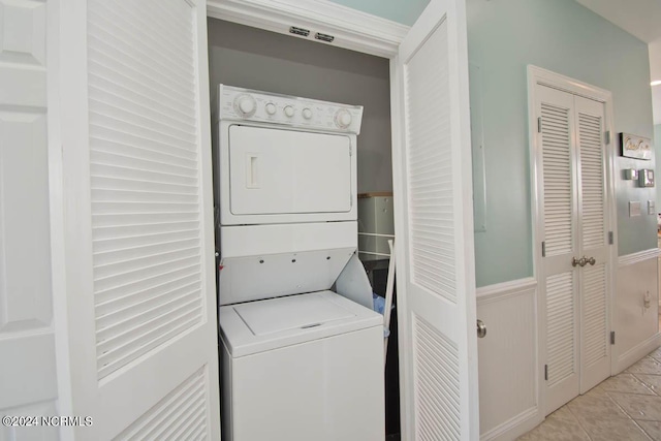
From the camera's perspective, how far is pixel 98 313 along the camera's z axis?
695 mm

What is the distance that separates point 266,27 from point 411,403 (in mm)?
1963

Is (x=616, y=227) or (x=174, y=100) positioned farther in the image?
(x=616, y=227)

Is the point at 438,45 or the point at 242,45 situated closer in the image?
the point at 438,45

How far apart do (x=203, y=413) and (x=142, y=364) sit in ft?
1.39

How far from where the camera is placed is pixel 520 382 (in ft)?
6.24

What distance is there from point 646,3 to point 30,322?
416 centimetres

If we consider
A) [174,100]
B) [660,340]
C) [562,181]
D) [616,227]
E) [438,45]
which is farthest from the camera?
[660,340]

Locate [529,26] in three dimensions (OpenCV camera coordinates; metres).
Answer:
(1.36, -1.33, 2.05)

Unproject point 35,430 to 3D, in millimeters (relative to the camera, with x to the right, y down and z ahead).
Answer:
(-653, 465, 663)

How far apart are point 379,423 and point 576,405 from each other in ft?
5.96

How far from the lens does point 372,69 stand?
2.23 meters

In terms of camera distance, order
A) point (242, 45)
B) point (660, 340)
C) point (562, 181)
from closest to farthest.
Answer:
point (242, 45)
point (562, 181)
point (660, 340)

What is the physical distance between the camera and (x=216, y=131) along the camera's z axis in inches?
60.0

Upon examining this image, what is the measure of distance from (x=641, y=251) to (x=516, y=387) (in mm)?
2315

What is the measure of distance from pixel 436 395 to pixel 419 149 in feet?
3.60

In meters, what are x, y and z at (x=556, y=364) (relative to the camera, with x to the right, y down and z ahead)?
(1.60, 1.02, 2.12)

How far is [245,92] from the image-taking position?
4.40 ft

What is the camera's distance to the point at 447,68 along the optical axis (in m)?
1.12

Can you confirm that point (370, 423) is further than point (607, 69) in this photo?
No

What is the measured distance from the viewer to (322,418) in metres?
1.28

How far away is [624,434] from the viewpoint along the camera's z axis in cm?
194

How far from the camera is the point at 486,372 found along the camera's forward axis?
1765 millimetres
